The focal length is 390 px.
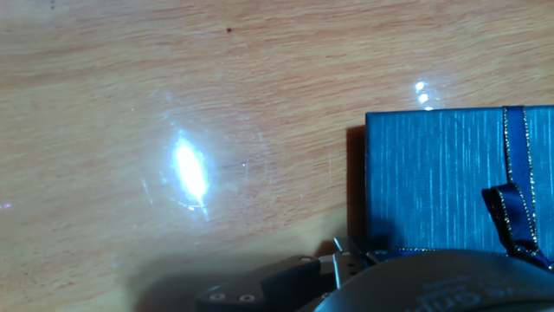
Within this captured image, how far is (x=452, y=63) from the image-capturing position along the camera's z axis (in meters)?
0.269

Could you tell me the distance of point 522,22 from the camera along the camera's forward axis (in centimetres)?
29.0

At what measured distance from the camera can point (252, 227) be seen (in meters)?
0.220

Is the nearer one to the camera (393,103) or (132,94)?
(132,94)

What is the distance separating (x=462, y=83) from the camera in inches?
10.60

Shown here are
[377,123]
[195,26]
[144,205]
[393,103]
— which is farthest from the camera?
[393,103]

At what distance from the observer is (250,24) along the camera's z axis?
0.779 ft

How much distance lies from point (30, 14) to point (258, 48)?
0.123 meters

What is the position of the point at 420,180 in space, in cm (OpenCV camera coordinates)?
(6.3, 1.1, 18.0)

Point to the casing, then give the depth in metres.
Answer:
(441, 181), 0.178 metres

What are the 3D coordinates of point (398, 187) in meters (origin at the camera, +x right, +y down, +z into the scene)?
(0.054, 0.014, 0.181)

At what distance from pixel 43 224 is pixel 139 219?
0.045 m

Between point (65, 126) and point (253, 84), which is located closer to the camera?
point (65, 126)

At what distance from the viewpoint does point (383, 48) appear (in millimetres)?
258

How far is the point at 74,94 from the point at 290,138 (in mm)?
119

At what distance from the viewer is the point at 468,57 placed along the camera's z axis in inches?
10.77

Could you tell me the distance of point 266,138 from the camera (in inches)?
9.04

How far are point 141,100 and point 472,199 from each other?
0.571ft
